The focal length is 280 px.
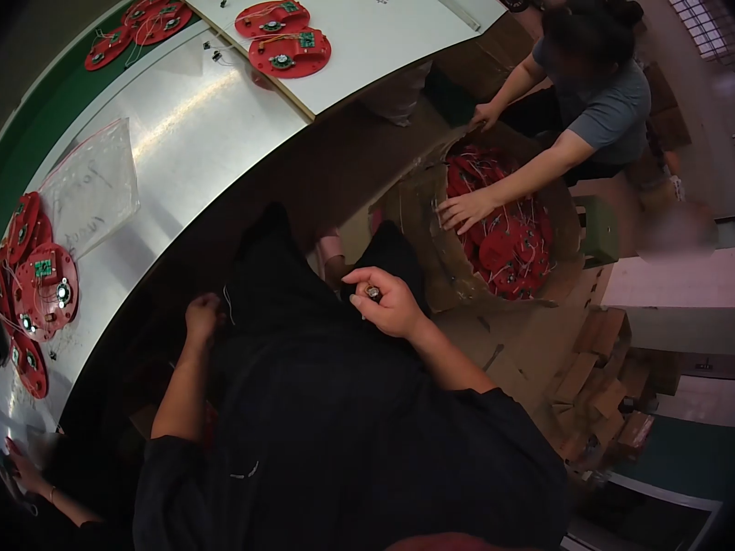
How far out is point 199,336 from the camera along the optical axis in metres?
0.428

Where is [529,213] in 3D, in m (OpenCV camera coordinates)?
(0.620, -0.232, 0.935)

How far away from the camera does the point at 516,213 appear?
0.867m

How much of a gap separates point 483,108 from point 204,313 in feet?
3.034

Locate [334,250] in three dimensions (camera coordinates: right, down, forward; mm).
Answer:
(-122, -92, 1030)

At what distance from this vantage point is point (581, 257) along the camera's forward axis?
2.907 feet

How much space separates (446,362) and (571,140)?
22.04 inches

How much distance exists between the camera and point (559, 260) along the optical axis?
96.0 centimetres

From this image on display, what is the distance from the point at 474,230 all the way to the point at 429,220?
0.617 ft

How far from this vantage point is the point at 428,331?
38.0 centimetres

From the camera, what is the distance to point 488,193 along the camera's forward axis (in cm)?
61.4

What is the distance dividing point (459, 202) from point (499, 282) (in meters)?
0.356

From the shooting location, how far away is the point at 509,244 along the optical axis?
2.653ft

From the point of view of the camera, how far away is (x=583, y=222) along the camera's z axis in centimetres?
102.8

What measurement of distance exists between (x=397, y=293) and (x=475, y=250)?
545 mm

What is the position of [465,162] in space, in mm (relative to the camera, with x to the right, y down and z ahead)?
(321, -372, 840)

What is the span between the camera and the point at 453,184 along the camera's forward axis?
800mm

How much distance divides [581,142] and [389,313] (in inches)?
23.13
